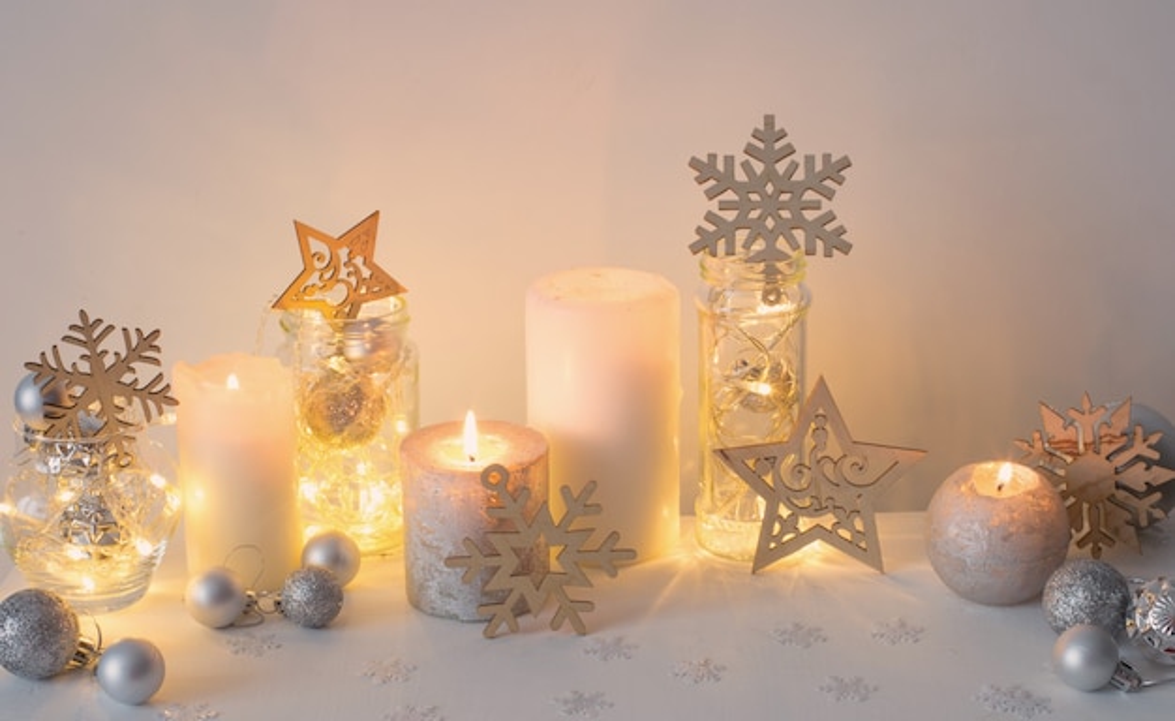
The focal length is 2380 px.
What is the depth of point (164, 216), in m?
1.300
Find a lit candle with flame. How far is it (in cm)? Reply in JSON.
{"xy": [239, 468], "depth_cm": 113.1}
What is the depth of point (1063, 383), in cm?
135.8
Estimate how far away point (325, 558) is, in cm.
113.7
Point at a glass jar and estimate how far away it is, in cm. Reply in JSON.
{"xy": [744, 383], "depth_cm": 116.6}
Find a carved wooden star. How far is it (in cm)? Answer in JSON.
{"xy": [819, 485], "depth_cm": 115.5}
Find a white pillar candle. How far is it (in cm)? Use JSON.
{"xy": [609, 397], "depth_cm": 115.2}
